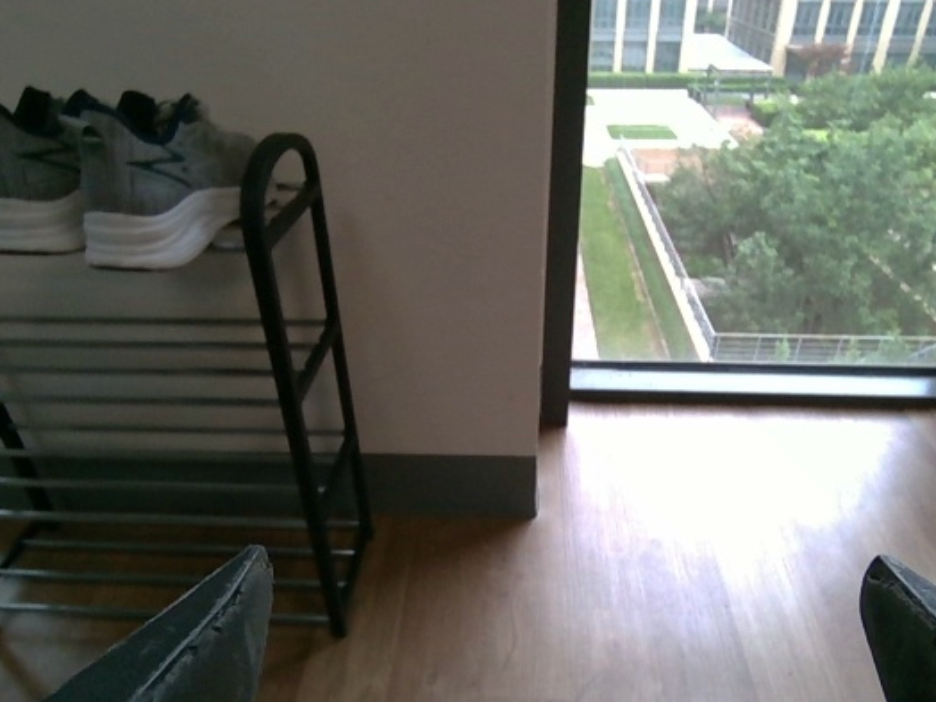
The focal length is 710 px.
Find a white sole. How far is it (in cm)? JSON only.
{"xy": [18, 225], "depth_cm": 58.1}
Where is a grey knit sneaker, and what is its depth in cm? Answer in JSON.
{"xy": [27, 156], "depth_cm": 57.1}
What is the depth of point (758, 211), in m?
1.233
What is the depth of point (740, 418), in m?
1.284
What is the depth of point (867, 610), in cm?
10.0
